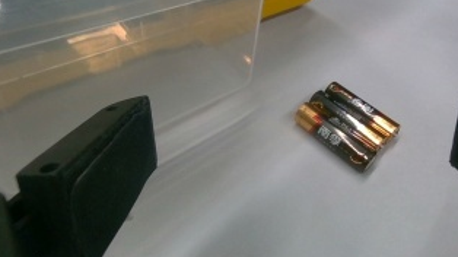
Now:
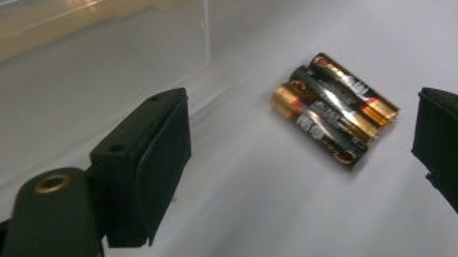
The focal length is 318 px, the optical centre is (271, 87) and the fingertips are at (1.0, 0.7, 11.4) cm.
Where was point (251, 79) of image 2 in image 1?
[277, 101]
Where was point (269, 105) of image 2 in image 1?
[293, 121]
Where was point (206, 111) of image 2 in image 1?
[241, 124]
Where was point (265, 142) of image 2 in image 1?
[290, 148]
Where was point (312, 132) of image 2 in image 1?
[331, 139]
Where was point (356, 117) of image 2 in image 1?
[366, 129]
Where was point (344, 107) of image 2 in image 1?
[356, 121]
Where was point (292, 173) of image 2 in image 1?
[314, 172]
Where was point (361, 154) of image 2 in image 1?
[371, 156]
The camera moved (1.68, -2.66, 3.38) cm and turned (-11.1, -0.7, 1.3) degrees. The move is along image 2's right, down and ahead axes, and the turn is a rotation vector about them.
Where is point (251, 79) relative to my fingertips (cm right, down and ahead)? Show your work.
In image 1: (277, 101)
Lens distortion: small
Without the rotation = (277, 101) rotated by (11.1, 0.7, -1.3) degrees = (281, 39)
Disparity in y = 39 − 79 = -40 px
Pixels from centre = 39 − 87 = -48 px
Depth = (focal length × move down − pixels from centre × move ahead) ÷ disparity = (318 × (-2.66) − (-48) × 3.38) ÷ (-40) = (-845.88 − (-162.24)) ÷ (-40) = -683.64 ÷ (-40) = 17.1 cm
Right of the camera = (x − centre x) × depth ÷ focal length = (251 − 271) × 17.1 ÷ 318 = -1.1 cm
Down from the camera = (y − centre y) × depth ÷ focal length = (79 − 87) × 17.1 ÷ 318 = -0.4 cm
From the fingertips = (right, down, depth) − fingertips = (-1.1, -0.4, 17.1) − (1.0, 0.7, 11.4) = (-2.1, -1.1, 5.7) cm
Is that point where the fingertips would close? no
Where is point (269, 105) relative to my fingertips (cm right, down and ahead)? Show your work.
In image 1: (293, 121)
Lens distortion: small
Without the rotation = (293, 121) rotated by (11.1, 0.7, -1.3) degrees = (297, 59)
Disparity in y = 59 − 105 = -46 px
Pixels from centre = 59 − 87 = -28 px
Depth = (focal length × move down − pixels from centre × move ahead) ÷ disparity = (318 × (-2.66) − (-28) × 3.38) ÷ (-46) = (-845.88 − (-94.64)) ÷ (-46) = -751.24 ÷ (-46) = 16.3 cm
Right of the camera = (x − centre x) × depth ÷ focal length = (269 − 271) × 16.3 ÷ 318 = -0.1 cm
Down from the camera = (y − centre y) × depth ÷ focal length = (105 − 87) × 16.3 ÷ 318 = 0.9 cm
From the fingertips = (right, down, depth) − fingertips = (-0.1, 0.9, 16.3) − (1.0, 0.7, 11.4) = (-1.1, 0.2, 4.9) cm
Is that point where the fingertips would close? no
